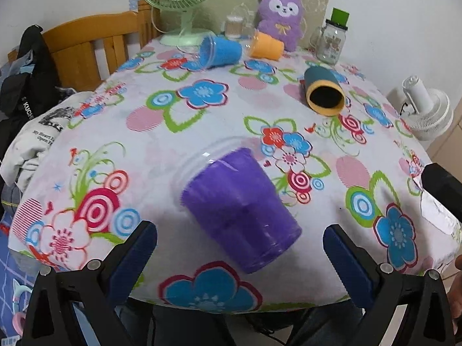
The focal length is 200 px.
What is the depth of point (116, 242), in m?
0.144
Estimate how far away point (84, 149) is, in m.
0.204
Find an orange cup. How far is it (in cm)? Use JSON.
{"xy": [266, 47], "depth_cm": 40.9}
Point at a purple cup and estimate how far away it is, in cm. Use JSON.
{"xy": [240, 208], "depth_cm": 11.8}
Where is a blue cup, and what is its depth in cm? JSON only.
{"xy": [219, 52], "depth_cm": 33.9}
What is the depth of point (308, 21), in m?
0.534
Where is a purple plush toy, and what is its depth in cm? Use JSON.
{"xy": [281, 16], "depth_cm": 46.0}
